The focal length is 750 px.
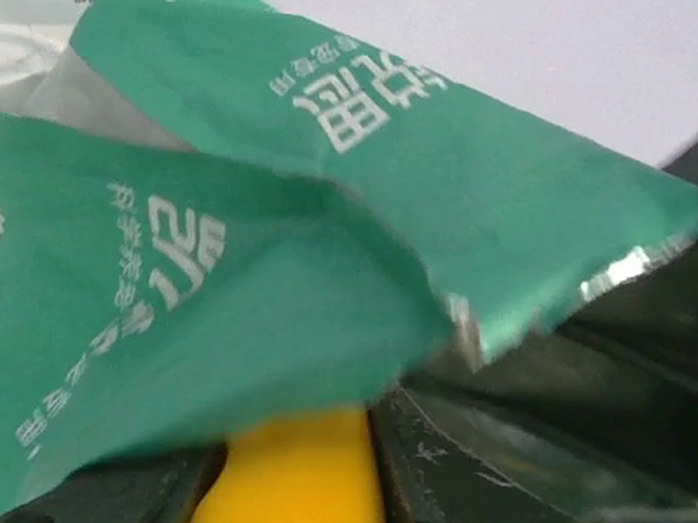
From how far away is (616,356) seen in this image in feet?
0.502

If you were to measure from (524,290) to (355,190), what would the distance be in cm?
3.0

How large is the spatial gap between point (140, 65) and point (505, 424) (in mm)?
103

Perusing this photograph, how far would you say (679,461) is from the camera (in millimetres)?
161

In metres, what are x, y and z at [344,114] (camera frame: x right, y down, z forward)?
(-0.001, -0.025, 0.128)

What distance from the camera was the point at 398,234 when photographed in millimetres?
109

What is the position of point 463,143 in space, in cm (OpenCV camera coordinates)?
(1.8, -1.9, 12.5)

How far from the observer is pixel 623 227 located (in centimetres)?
12.1

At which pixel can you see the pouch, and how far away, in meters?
[177, 262], 0.135 meters

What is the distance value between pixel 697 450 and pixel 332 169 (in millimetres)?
104

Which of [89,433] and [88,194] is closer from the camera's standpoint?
[89,433]

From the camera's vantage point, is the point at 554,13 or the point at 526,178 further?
the point at 554,13

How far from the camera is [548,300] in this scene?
0.347 ft

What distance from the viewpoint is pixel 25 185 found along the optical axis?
0.523 ft

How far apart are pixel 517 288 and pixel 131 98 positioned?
0.267ft

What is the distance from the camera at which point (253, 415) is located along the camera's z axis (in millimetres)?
100

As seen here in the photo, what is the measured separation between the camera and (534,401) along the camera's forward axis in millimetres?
157

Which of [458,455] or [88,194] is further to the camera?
[88,194]
